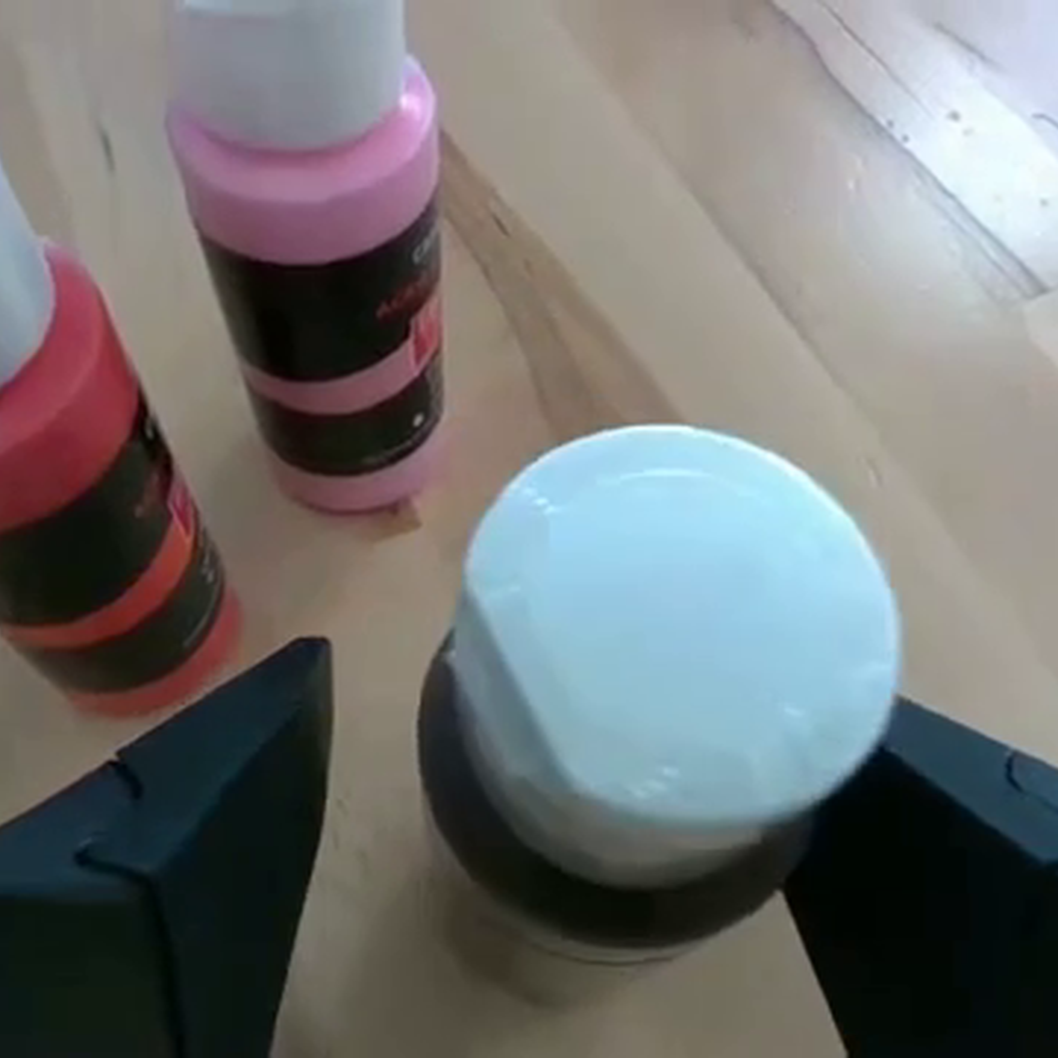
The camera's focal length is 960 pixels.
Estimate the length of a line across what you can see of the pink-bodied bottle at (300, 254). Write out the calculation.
True size ≈ 3.1 cm
Endpoints: (207, 257), (439, 251)
Size in the image = sqrt((439 - 207)^2 + (257 - 251)^2) = 232 px
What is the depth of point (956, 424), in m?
0.185
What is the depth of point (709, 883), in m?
0.068
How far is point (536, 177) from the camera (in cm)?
21.9
